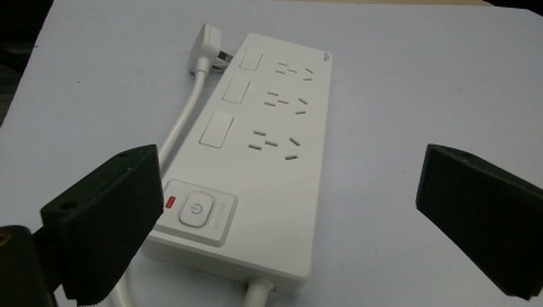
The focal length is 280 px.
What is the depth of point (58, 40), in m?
0.255
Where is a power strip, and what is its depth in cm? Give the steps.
Position in the image: (256, 159)
Endpoints: (181, 147), (318, 187)
Apparent size = √((318 - 181)² + (187 - 147)²) = 143 px
Physical size ≈ 8.4 cm
Distance = focal length · physical size / apparent size = 280 · 8.4 / 143 = 16.4 cm
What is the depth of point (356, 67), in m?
0.305
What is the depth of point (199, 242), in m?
0.131
